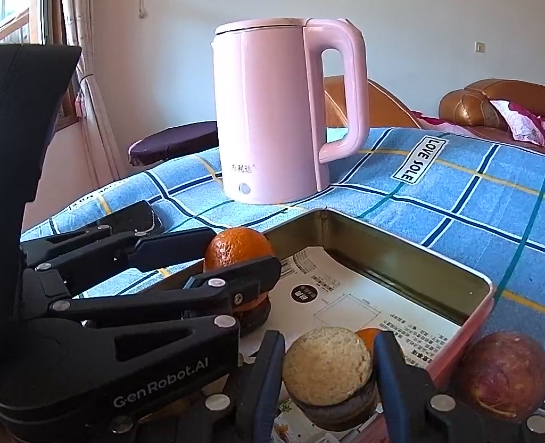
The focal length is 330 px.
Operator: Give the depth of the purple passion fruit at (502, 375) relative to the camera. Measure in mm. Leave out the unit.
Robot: 104
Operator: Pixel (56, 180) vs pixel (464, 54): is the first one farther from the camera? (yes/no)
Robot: No.
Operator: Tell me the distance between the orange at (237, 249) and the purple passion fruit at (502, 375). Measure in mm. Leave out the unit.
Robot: 145
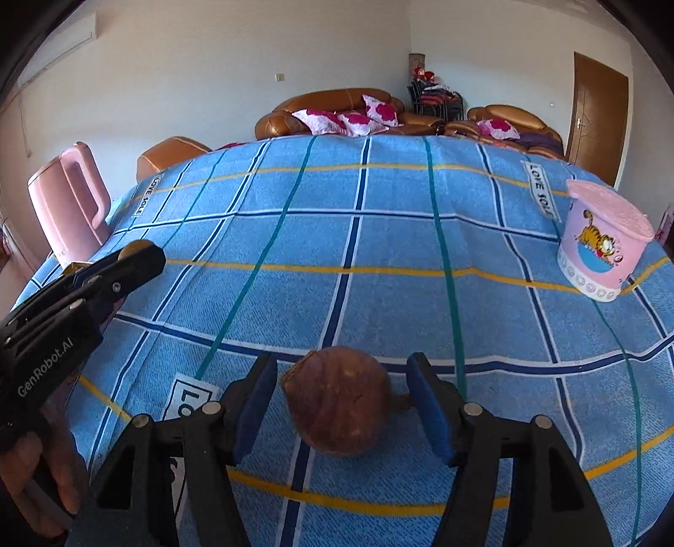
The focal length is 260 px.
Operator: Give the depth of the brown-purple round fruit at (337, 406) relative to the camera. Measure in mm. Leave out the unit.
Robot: 95
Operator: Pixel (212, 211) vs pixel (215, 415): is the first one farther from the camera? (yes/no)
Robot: Yes.
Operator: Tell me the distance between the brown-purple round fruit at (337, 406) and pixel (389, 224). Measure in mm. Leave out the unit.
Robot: 183
